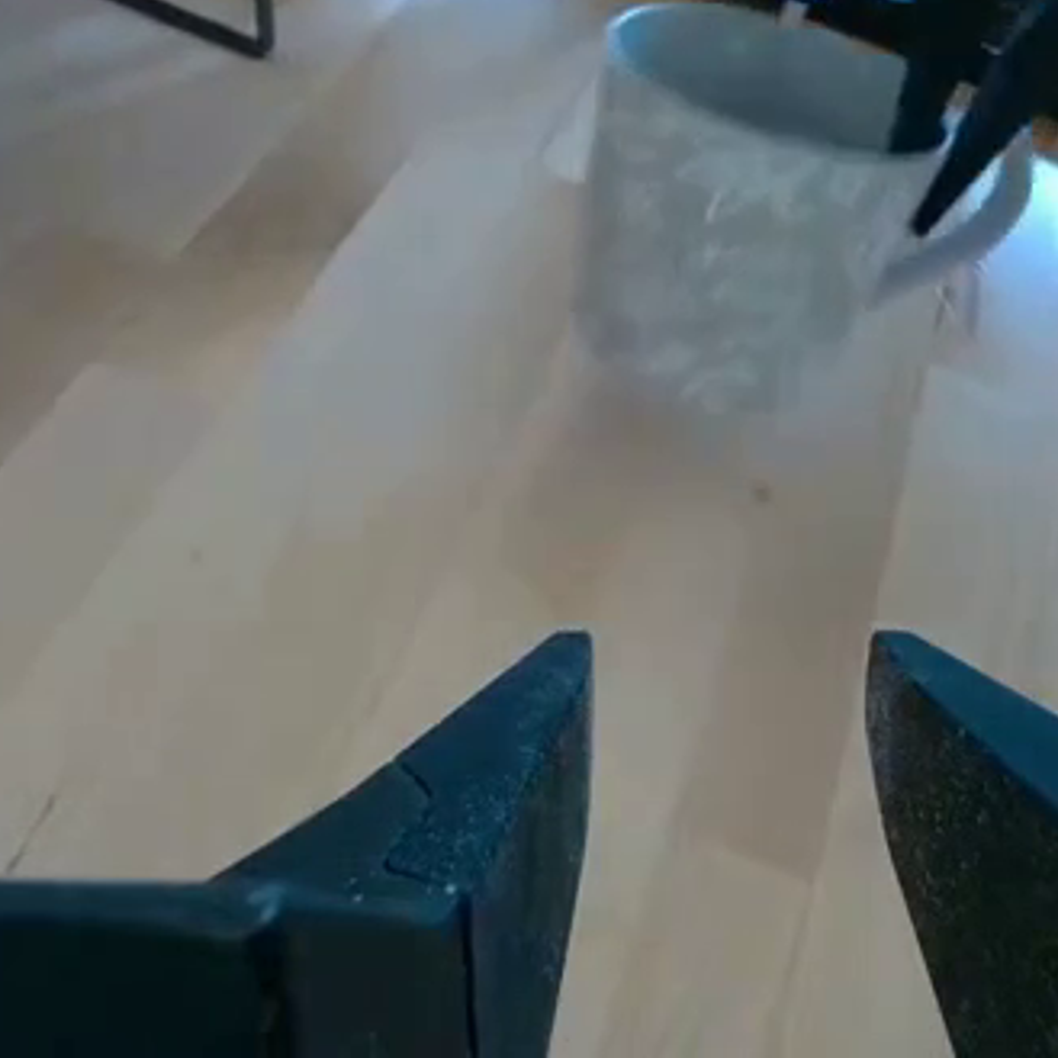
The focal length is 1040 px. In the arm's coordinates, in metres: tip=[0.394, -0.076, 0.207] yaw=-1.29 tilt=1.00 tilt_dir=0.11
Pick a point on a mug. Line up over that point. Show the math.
Mug: at (754, 194)
Where the gripper would land: (462, 1020)
Offset right in the picture ≈ 0.046 m
Offset up in the picture ≈ 0.193 m
Picture right, in the arm's axes = (cos(yaw), sin(yaw)) = (cos(-1.29), sin(-1.29)) = (0.277, -0.961)
Picture up, in the arm's axes = (-sin(yaw), cos(yaw)) = (0.961, 0.277)
Move = offset right × picture right + offset up × picture up = 0.046 × (0.277, -0.961) + 0.193 × (0.961, 0.277) = (0.198, 0.009) m
Target = tip + move = (0.394, -0.076) + (0.198, 0.009) = (0.592, -0.067) m
Length of the move = √(0.198² + 0.009²) = 0.198 m
Lined up before moving (within 0.02 m)? 0.198 ≥ 0.02, so no
